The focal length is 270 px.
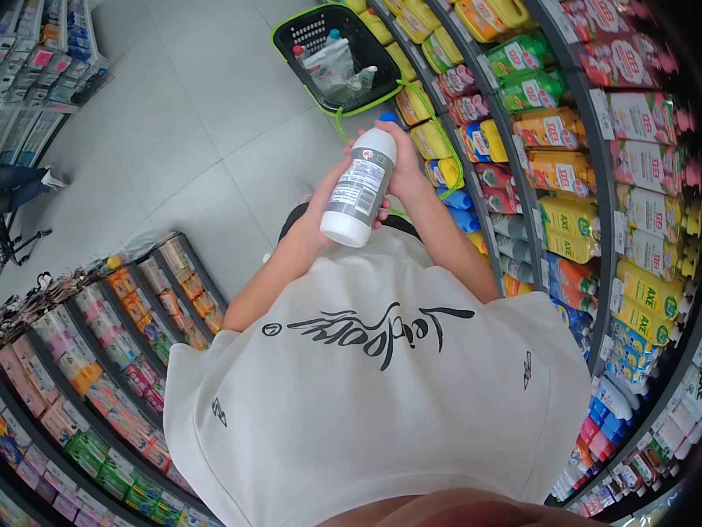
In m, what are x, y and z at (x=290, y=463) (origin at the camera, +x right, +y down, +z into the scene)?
(-0.039, 0.136, 0.142)

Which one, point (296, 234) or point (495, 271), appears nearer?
point (296, 234)

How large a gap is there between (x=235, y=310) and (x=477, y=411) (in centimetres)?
37.5

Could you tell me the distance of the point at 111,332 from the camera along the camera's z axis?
0.668 m

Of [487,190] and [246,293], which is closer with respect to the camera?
[246,293]

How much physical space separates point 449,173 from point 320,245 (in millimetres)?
956

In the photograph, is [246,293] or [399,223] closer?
[246,293]

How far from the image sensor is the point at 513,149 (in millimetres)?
630

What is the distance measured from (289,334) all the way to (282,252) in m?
0.188

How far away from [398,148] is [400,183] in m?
0.056

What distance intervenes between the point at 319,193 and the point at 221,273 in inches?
50.82

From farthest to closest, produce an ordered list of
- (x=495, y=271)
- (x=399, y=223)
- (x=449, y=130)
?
1. (x=495, y=271)
2. (x=449, y=130)
3. (x=399, y=223)

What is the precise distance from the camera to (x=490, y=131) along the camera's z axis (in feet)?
2.290

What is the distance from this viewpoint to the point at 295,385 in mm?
194

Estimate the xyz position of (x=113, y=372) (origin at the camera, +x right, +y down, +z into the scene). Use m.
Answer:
(-0.825, 0.380, 0.607)

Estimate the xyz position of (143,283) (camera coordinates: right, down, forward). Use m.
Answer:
(-0.922, 0.085, 0.941)

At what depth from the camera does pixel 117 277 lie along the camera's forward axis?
0.789 meters

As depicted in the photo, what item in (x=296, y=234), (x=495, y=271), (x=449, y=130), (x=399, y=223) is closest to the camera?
(x=296, y=234)

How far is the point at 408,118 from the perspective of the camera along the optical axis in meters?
1.179

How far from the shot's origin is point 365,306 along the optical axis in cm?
29.6

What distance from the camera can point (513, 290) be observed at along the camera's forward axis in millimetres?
1063

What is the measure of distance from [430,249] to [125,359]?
41.60 inches

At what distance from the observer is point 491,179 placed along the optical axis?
872mm
